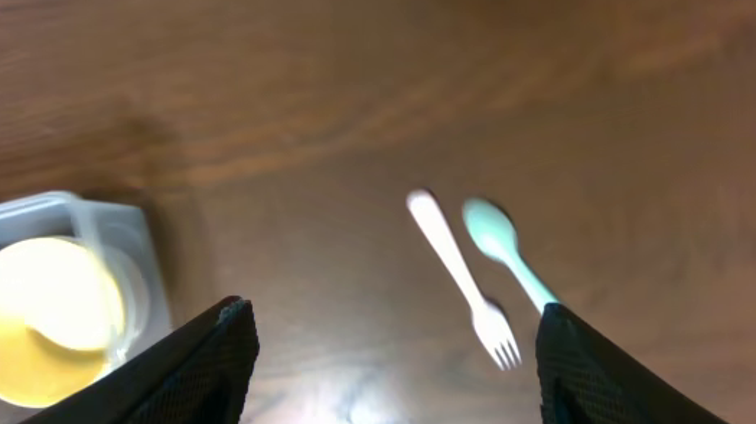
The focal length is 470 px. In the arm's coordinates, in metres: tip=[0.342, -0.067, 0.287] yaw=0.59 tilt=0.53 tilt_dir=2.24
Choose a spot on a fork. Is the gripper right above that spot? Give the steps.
Fork: pixel (491, 326)
Going straight down, the gripper lands at: (406, 244)
Offset right in the image ≈ 0.069 m
Offset up in the image ≈ -0.066 m
Image right, in the arm's axes = (cos(yaw), sin(yaw)) = (cos(0.59), sin(0.59)) = (0.831, 0.556)
Image up, in the arm's axes = (-sin(yaw), cos(yaw)) = (-0.556, 0.831)
Move = offset right · image right + offset up · image up = 0.069 · (0.831, 0.556) + (-0.066) · (-0.556, 0.831) = (0.094, -0.016) m
New position = tip + move = (0.342, -0.067) + (0.094, -0.016) = (0.436, -0.083) m
Distance to move = √(0.094² + (-0.016)²) = 0.095 m
Lined up (within 0.02 m)? 0.095 ≥ 0.02, so no
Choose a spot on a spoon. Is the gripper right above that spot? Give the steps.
Spoon: pixel (491, 231)
Going straight down, the gripper lands at: (406, 244)
Offset right in the image ≈ 0.068 m
Offset up in the image ≈ 0.011 m
Image right, in the arm's axes = (cos(yaw), sin(yaw)) = (cos(0.59), sin(0.59)) = (0.831, 0.556)
Image up, in the arm's axes = (-sin(yaw), cos(yaw)) = (-0.556, 0.831)
Move = offset right · image right + offset up · image up = 0.068 · (0.831, 0.556) + 0.011 · (-0.556, 0.831) = (0.050, 0.047) m
New position = tip + move = (0.342, -0.067) + (0.050, 0.047) = (0.392, -0.020) m
Distance to move = √(0.050² + 0.047²) = 0.069 m
Lined up (within 0.02 m)? 0.069 ≥ 0.02, so no
